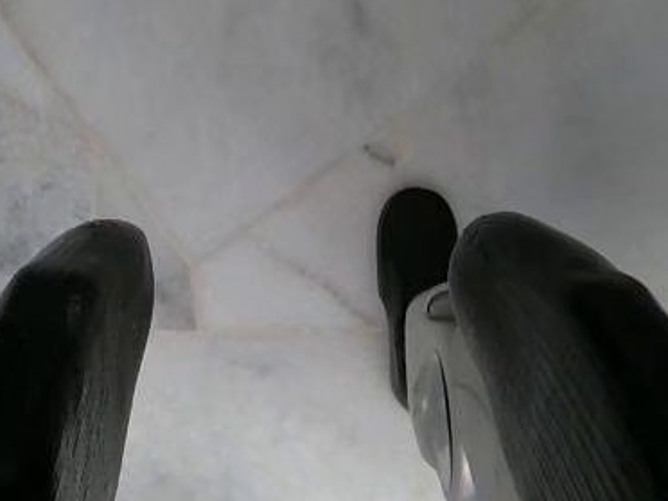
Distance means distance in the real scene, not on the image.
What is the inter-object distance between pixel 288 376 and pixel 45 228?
0.884 feet

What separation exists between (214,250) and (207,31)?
0.205 m

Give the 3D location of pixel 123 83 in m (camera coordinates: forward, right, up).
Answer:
(0.665, -0.199, 0.158)

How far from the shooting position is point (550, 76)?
2.190 ft

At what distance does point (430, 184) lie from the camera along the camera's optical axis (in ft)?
2.210

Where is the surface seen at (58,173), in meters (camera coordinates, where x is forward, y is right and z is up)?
(0.671, -0.263, 0.073)

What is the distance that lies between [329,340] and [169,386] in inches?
6.20

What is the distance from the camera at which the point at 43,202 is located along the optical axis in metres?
0.673

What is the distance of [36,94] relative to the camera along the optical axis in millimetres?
665

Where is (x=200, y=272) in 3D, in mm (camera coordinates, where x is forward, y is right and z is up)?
(679, -126, -20)

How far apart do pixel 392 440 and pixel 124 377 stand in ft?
2.060

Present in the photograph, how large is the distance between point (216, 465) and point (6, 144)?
367mm

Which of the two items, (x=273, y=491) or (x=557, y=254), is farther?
(x=273, y=491)

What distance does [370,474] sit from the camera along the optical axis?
2.269ft

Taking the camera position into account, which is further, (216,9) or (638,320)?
(216,9)

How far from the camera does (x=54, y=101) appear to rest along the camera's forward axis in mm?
666

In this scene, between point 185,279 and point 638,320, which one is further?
point 185,279

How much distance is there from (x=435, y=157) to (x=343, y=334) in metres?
0.183

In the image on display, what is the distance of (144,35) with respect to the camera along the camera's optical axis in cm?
66.2

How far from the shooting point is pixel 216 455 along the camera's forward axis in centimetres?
69.2

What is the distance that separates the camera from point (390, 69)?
2.185 ft
